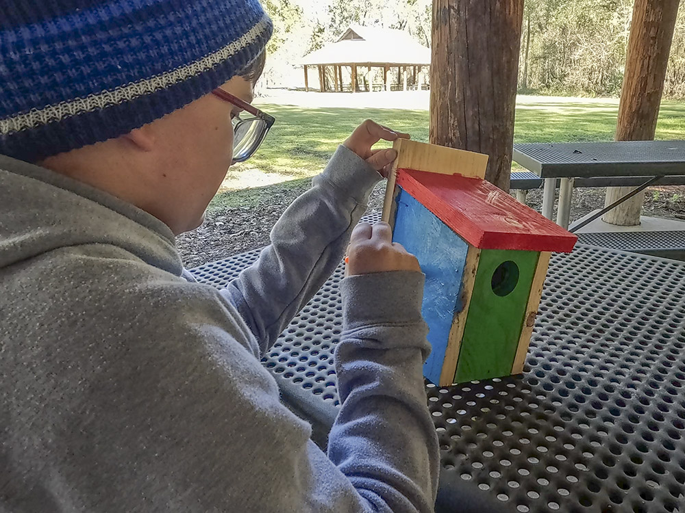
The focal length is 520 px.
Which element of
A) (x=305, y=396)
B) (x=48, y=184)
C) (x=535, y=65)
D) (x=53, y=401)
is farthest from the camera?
(x=535, y=65)

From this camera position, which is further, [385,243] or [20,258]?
[385,243]

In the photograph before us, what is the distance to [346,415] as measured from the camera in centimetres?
57

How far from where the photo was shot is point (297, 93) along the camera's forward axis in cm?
388

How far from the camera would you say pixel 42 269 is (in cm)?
37

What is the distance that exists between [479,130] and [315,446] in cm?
123

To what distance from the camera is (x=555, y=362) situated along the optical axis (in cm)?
86

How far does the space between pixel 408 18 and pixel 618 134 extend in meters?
1.76

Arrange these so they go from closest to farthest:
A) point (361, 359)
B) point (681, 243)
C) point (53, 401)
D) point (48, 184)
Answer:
point (53, 401), point (48, 184), point (361, 359), point (681, 243)

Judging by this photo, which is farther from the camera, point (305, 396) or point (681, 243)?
point (681, 243)

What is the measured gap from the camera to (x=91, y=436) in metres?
0.34

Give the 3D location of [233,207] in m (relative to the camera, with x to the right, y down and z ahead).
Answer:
(-0.50, -0.23, 2.40)

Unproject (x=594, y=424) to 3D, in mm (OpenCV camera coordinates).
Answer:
(342, 228, 704)

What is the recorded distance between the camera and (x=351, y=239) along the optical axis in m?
0.72

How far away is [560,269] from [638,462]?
67cm

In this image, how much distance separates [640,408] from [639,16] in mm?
3298

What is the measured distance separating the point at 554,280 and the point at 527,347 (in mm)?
392

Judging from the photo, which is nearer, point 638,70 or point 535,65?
point 638,70

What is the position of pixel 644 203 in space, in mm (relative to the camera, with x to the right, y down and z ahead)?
(2384, -418, 4094)

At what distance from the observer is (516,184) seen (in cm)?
276

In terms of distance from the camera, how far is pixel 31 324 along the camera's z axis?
1.15 ft

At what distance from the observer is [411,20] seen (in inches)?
159

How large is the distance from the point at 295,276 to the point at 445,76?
87 centimetres
